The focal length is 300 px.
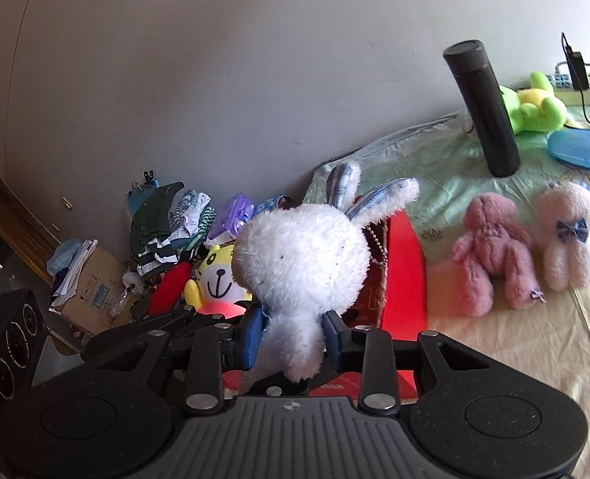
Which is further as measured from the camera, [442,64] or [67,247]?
[67,247]

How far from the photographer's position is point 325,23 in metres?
0.52

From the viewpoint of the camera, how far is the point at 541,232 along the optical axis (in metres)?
0.26

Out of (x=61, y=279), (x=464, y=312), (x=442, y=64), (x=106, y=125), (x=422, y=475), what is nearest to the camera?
(x=422, y=475)

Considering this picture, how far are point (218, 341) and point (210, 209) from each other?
0.90 meters

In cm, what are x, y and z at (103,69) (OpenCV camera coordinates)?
(-61.7, -54.9, 72.2)

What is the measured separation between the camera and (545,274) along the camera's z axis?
237 mm

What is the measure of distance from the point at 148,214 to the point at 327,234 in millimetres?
816

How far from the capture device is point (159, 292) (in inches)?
28.73

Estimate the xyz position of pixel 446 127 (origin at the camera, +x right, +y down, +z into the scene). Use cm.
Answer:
(31.5, -23.1, 54.3)

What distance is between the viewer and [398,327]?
233 millimetres

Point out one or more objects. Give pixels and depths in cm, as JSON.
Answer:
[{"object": "red box", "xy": [405, 268], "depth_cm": 28.4}, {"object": "pink bear", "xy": [492, 249], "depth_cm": 28.1}, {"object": "black flask", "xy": [482, 109], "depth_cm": 32.6}, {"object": "white plush rabbit", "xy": [299, 255], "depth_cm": 12.7}]

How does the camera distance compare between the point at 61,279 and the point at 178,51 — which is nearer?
the point at 178,51

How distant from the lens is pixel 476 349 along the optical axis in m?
0.26

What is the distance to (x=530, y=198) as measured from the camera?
324 millimetres

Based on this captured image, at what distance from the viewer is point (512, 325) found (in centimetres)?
24.7

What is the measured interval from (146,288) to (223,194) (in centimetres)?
45.2

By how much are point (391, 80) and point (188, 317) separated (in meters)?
0.62
